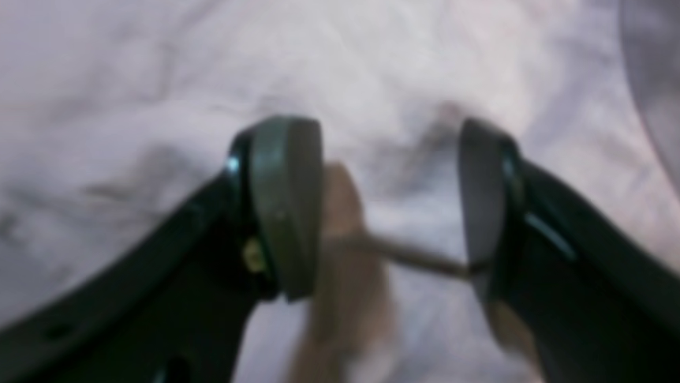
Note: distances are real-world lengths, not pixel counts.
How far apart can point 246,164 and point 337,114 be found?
44 mm

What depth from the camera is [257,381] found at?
5.16 inches

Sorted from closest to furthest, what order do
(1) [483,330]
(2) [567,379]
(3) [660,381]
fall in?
(3) [660,381] < (2) [567,379] < (1) [483,330]

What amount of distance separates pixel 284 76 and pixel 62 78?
75 millimetres

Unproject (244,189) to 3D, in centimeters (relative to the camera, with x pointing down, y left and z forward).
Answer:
(0.0, 1.8, 8.9)

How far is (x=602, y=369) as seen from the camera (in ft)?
0.209

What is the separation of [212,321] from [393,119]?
7.0 centimetres

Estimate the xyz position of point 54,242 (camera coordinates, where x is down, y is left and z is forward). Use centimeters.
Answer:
(1.6, 9.0, 14.9)

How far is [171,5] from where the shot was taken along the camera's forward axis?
14.2 centimetres

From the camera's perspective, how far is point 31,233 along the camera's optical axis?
0.151 meters

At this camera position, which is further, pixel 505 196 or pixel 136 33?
pixel 136 33

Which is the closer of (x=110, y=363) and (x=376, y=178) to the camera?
(x=110, y=363)

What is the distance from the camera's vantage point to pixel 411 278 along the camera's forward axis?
0.399 ft

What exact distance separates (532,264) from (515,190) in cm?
1.5

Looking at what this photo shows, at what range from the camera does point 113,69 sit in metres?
0.147

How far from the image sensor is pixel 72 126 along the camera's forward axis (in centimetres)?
15.0

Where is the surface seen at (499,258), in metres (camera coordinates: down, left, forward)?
(0.014, -0.033, 0.086)

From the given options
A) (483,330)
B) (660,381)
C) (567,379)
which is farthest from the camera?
(483,330)

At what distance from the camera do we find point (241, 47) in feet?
0.451

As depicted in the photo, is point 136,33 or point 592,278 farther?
point 136,33

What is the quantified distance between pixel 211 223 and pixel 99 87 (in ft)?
0.304

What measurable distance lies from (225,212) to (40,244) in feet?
0.319

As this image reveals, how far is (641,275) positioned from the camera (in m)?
0.059
